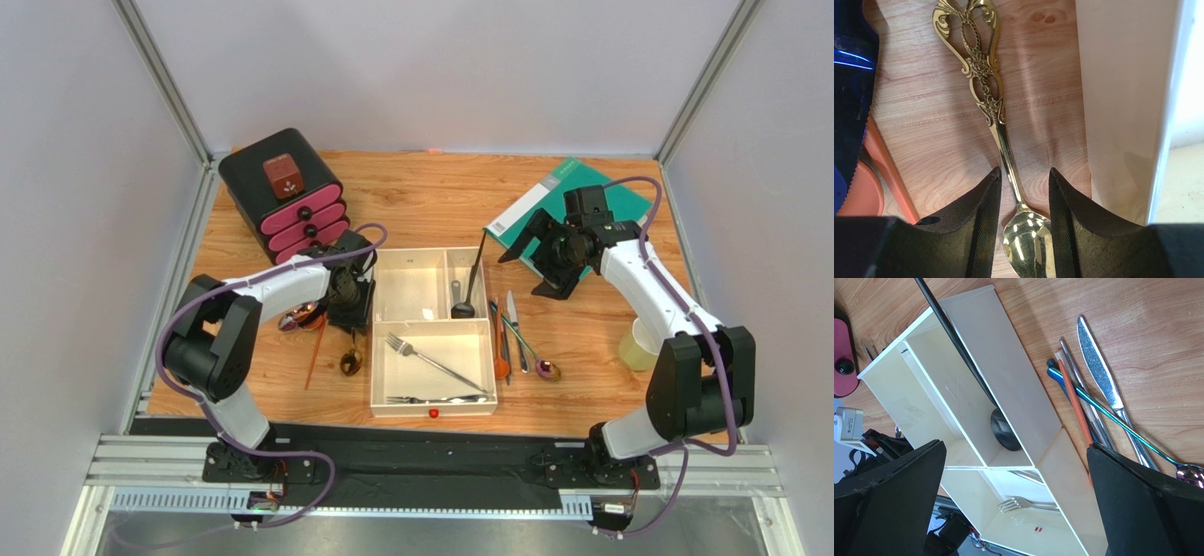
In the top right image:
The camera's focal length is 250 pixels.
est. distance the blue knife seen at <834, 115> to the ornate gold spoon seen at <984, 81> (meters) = 0.06
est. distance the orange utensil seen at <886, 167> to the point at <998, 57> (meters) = 0.09
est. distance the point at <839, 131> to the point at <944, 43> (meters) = 0.06
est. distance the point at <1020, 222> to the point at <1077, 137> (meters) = 0.07
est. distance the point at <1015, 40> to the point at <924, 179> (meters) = 0.10
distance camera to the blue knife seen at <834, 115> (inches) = 4
